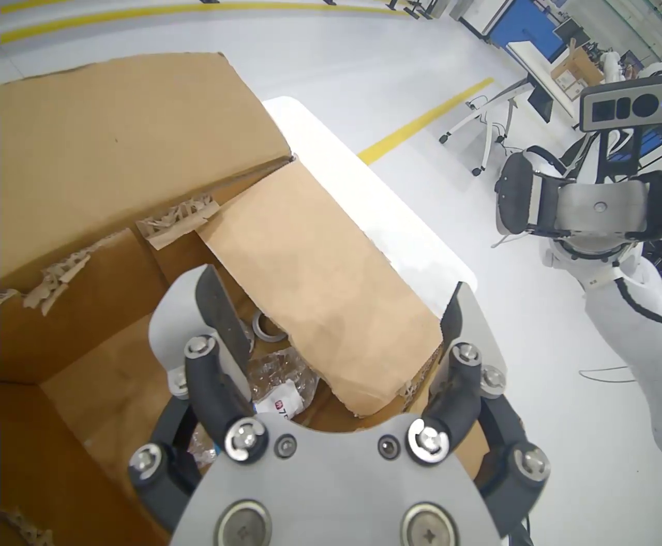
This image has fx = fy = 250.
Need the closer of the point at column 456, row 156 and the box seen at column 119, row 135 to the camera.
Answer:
The box seen at column 119, row 135
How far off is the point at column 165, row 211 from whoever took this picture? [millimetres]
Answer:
Approximately 180 millimetres
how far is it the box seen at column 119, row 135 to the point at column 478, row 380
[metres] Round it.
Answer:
Approximately 0.26 metres
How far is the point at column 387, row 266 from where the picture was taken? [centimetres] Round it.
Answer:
Approximately 24 centimetres
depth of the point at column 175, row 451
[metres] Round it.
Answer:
Approximately 0.07 metres
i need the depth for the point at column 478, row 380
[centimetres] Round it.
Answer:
Approximately 8 centimetres
